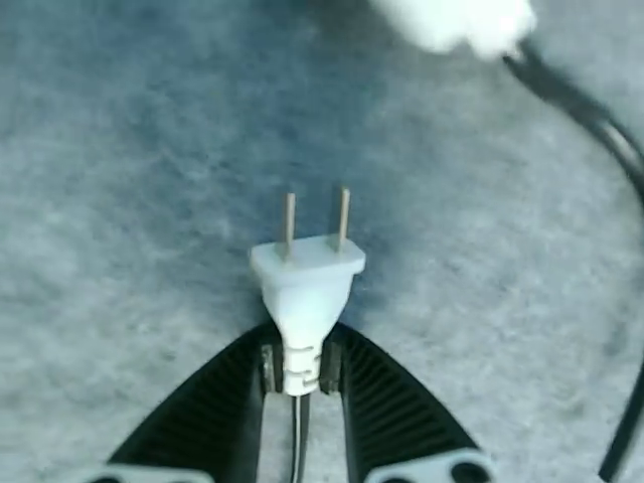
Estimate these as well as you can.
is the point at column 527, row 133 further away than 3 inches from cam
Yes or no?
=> Yes
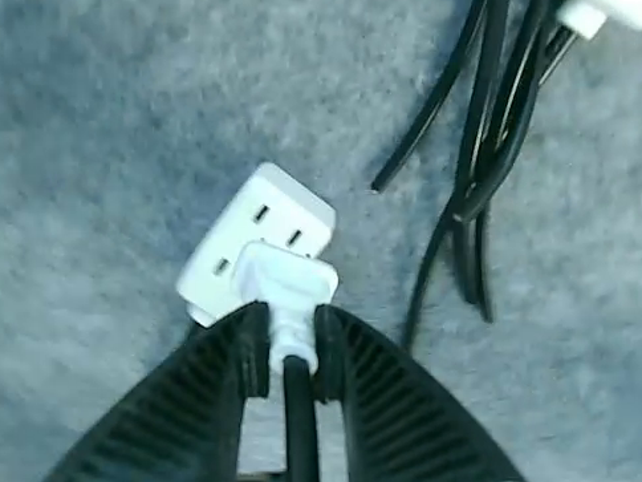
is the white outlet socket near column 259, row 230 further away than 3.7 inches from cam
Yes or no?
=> Yes
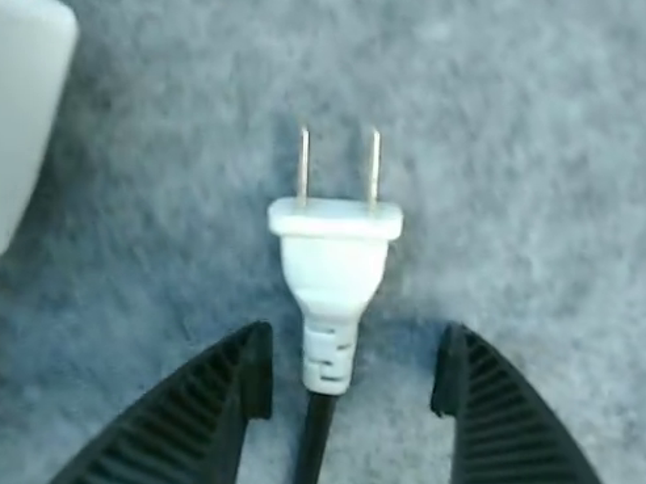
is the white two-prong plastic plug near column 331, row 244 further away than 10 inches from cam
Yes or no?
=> No
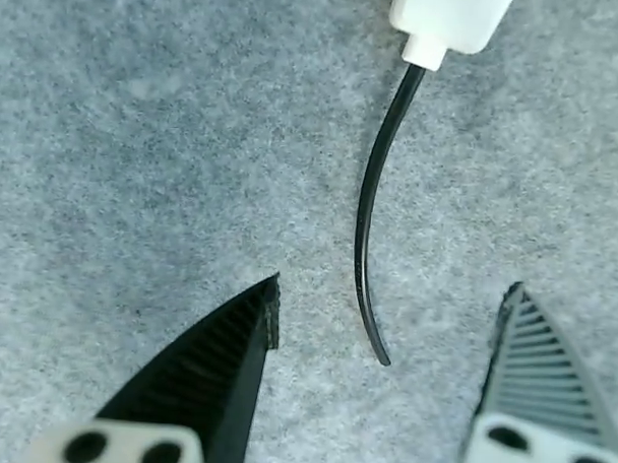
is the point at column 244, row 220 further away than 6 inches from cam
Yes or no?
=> Yes
